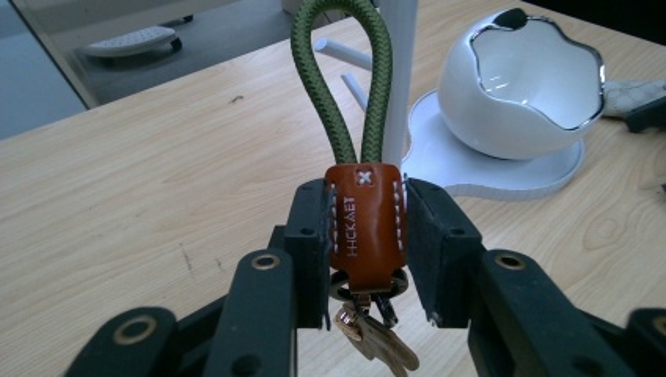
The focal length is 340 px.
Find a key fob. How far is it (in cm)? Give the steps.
Location: (365, 225)
Edge pixels: (363, 164), (370, 293)
Size in the image = √((370 - 363)² + (293 - 164)²) = 129 px
Actual size ≈ 3.4 cm
Depth = focal length × actual size / size in the image = 340 × 3.4 / 129 = 9.0 cm
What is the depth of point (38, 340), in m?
0.238
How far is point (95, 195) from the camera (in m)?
0.326
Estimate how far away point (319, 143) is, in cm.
36.0
